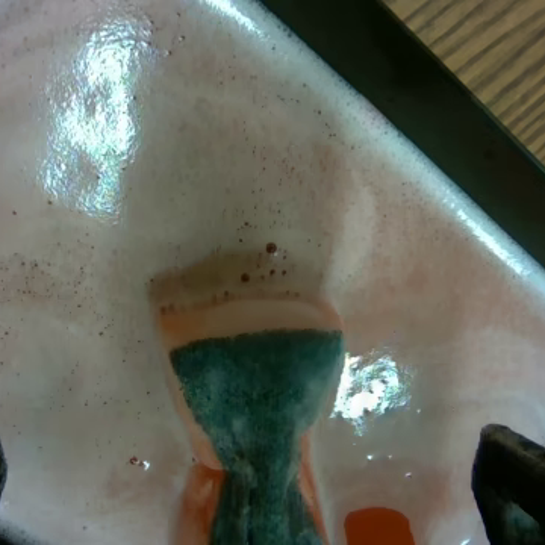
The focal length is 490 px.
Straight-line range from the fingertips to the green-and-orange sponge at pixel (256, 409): 0.024 meters.
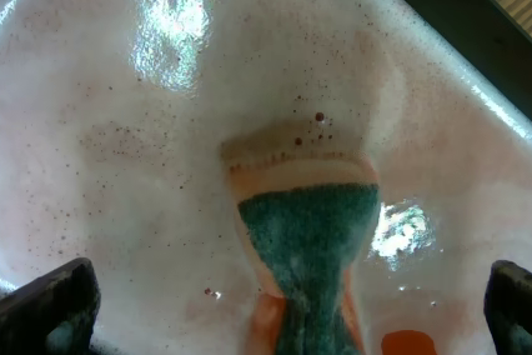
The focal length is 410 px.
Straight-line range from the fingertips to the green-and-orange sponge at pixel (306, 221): 0.031 meters.
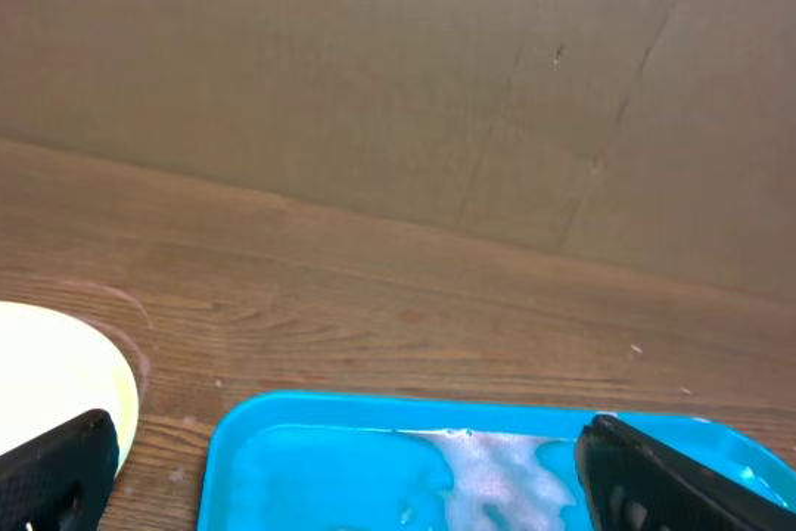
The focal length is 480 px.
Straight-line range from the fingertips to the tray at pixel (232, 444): 0.201 meters.
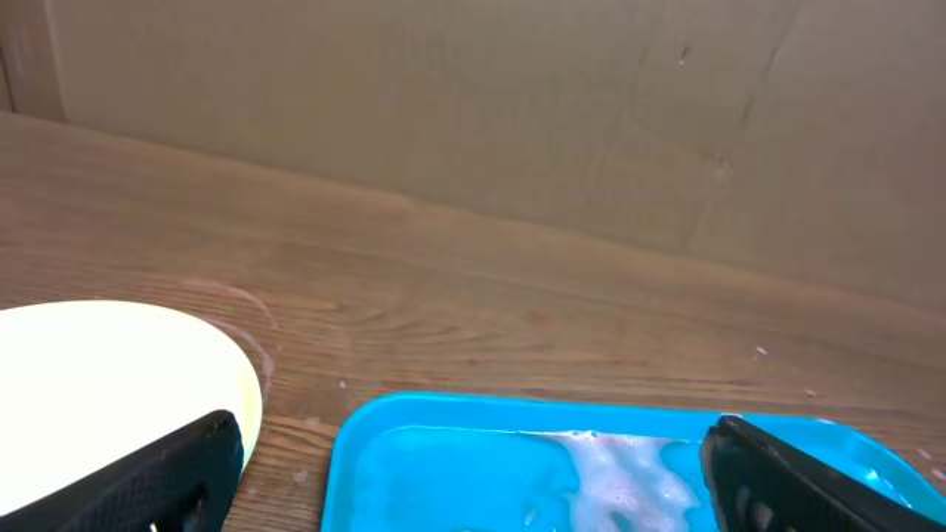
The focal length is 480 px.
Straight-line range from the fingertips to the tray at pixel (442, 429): 0.220 meters.
